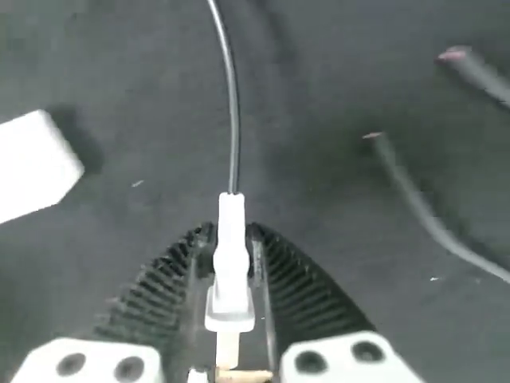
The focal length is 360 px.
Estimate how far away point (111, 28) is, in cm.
12.1
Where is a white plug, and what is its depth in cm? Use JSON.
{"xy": [229, 279], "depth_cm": 12.1}
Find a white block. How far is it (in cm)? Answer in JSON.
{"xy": [33, 164], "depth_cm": 14.3}
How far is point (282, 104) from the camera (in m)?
0.13
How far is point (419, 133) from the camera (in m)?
0.14
